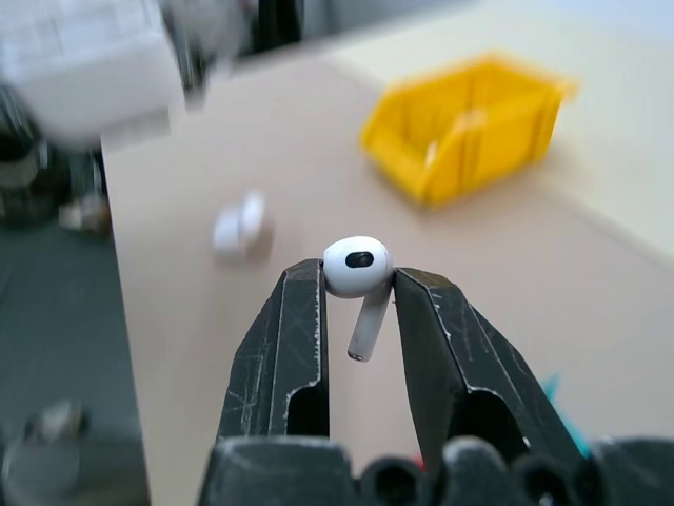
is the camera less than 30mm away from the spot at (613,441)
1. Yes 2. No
2. No
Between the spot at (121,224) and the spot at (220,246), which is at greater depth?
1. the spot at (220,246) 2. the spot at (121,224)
2. the spot at (121,224)
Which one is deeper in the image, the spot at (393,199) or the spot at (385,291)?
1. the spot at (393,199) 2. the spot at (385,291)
1. the spot at (393,199)
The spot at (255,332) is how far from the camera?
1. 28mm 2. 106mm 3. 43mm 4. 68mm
4. 68mm
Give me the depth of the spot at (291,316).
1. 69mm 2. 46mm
1. 69mm
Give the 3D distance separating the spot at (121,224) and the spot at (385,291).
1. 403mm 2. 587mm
1. 403mm
